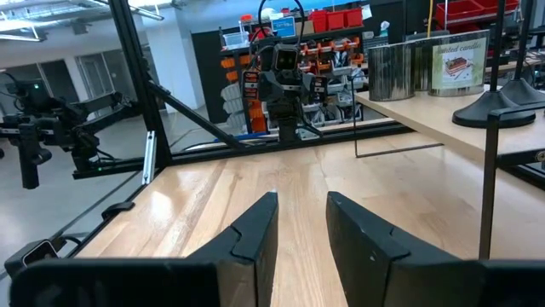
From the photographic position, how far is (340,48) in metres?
2.23

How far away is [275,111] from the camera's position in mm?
733

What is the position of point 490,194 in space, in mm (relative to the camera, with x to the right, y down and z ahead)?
(175, 32, 222)

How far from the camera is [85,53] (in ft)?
14.95

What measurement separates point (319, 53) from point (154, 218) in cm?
208.5

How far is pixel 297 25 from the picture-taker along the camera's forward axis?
2216 mm

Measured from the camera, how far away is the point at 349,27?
218.3 cm

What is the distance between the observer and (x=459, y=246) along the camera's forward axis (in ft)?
1.07

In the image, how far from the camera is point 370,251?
0.07 m

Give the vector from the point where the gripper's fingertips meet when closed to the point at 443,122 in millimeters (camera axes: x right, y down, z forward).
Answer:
(179, -56, 198)

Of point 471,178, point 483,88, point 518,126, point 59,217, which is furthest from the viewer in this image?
point 59,217

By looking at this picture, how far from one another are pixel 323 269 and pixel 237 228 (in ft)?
0.94

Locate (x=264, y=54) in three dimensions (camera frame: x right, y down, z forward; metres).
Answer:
(-0.023, -0.226, 0.614)

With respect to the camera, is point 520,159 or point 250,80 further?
point 250,80

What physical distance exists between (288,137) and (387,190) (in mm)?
349

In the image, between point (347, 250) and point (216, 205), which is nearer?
point (347, 250)

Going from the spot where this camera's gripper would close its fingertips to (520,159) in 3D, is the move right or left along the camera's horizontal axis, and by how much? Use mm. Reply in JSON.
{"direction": "right", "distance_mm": 178}

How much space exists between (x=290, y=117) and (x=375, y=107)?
0.32 meters

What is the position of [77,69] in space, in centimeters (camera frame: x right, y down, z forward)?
(-332.3, -144.8, 460.1)

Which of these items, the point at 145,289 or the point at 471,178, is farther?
the point at 471,178

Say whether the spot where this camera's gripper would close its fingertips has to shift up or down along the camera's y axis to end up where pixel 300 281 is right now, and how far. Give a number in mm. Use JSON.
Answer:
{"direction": "down", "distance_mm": 126}

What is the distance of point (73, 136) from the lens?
0.77 meters

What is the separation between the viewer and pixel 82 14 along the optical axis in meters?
4.39

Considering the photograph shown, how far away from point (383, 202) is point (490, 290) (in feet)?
1.43

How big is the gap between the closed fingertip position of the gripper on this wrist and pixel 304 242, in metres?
0.29

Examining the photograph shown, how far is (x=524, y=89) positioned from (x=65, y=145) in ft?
3.25

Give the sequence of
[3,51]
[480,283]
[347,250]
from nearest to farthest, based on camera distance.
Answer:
[480,283]
[347,250]
[3,51]
